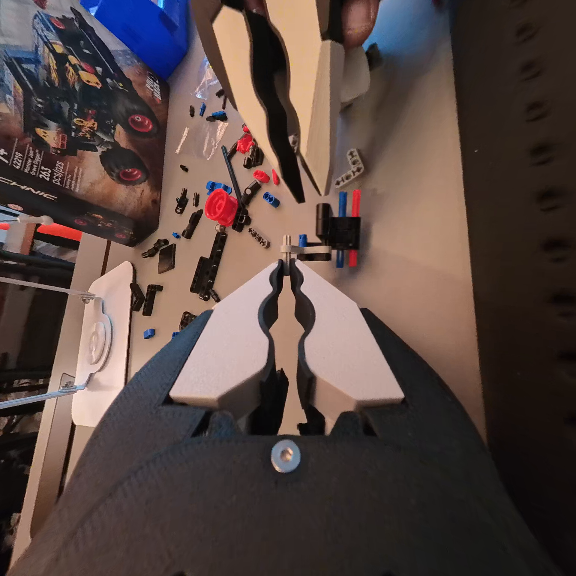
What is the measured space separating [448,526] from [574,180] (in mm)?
132

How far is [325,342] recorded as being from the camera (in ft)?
0.264

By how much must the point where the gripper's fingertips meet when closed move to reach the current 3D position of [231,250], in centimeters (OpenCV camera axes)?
(-5.6, -2.1, 8.6)

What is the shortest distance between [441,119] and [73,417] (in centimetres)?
56.3

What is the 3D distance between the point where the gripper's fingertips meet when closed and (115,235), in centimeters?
30.3

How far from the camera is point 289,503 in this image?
43mm

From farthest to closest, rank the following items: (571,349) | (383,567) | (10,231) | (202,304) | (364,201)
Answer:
(10,231) → (202,304) → (364,201) → (571,349) → (383,567)

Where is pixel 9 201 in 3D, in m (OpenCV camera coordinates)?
(-0.293, -0.091, 0.254)

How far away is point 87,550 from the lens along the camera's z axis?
0.125 feet

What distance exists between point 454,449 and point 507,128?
0.140 m

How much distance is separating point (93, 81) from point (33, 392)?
227.7 cm

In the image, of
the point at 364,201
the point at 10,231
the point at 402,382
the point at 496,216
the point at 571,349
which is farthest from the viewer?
the point at 10,231

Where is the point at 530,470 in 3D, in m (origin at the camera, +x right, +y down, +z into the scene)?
(0.091, 0.069, 0.091)

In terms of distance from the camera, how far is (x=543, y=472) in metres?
0.089

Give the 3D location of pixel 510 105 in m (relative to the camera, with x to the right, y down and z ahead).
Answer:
(0.104, -0.085, 0.113)

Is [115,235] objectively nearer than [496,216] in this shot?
No

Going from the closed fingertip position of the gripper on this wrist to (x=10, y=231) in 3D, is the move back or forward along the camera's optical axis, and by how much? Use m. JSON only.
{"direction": "forward", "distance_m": 1.211}

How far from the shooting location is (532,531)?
0.290 ft

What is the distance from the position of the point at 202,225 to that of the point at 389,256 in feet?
0.679

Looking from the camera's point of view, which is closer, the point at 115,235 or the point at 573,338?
the point at 573,338

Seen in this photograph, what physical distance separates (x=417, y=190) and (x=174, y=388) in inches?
6.43

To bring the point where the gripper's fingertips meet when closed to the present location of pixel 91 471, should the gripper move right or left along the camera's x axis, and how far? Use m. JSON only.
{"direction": "left", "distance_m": 0.041}

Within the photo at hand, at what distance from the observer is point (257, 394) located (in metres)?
0.070

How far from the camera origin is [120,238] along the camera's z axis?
33.7 cm

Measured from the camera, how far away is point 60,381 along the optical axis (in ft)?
1.447

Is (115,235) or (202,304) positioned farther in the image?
(115,235)

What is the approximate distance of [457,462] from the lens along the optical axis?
2.03 inches
